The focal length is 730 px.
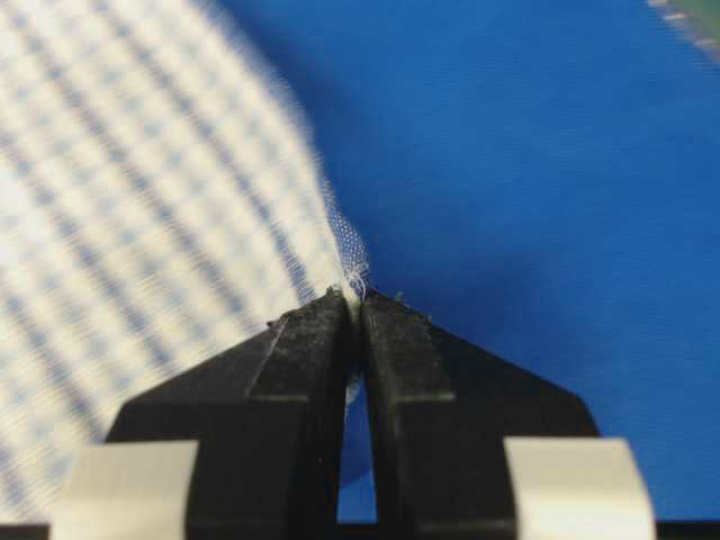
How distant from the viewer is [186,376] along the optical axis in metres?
0.098

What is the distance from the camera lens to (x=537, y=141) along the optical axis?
0.220 metres

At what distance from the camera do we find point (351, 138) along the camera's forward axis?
22.4 centimetres

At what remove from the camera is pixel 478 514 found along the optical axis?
75mm

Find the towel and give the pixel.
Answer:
(135, 225)

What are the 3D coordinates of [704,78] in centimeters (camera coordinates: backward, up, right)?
(-22.3, 6.2, 11.0)

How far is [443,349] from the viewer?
108 mm

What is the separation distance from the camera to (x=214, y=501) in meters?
0.076

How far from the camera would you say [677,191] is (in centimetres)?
21.3

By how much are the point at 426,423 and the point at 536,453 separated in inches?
0.48

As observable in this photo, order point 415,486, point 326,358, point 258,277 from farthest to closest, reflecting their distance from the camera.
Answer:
point 258,277, point 326,358, point 415,486

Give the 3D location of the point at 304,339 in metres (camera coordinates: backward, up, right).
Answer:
(-0.116, -0.009, -0.007)

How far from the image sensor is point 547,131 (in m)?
0.221

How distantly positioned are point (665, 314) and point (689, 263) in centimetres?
1.7

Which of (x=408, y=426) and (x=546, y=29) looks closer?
(x=408, y=426)

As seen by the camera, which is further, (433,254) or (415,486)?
(433,254)

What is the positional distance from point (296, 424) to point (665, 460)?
0.468 ft
